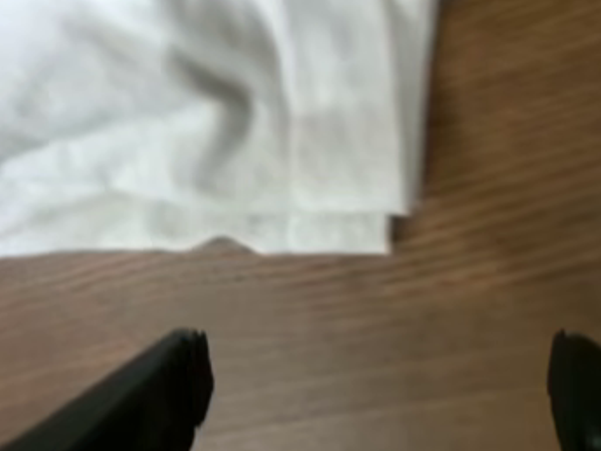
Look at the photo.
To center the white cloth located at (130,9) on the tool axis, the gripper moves 68 millimeters to the left and 42 millimeters up.
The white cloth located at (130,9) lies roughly 115 millimeters from the fingertips.
